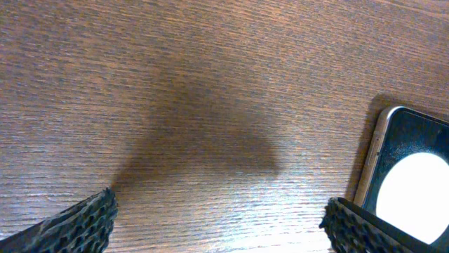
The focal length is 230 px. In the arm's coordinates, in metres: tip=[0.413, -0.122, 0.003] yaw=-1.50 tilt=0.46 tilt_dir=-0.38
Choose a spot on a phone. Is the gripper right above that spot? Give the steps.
Phone: pixel (403, 189)
Spot straight below the gripper: (216, 195)
Error right in the picture ≈ 0.109 m
Error up in the picture ≈ -0.003 m
Picture right, in the arm's axes = (cos(yaw), sin(yaw)) = (cos(-1.50), sin(-1.50)) = (0.071, -0.997)
Picture up, in the arm's axes = (-sin(yaw), cos(yaw)) = (0.997, 0.071)
Move = error right × picture right + error up × picture up = 0.109 × (0.071, -0.997) + (-0.003) × (0.997, 0.071) = (0.005, -0.109) m
Goal = tip + move = (0.413, -0.122) + (0.005, -0.109) = (0.418, -0.231) m
Distance to move = √(0.005² + (-0.109)²) = 0.109 m
Lined up (within 0.02 m)? 0.109 ≥ 0.02, so no
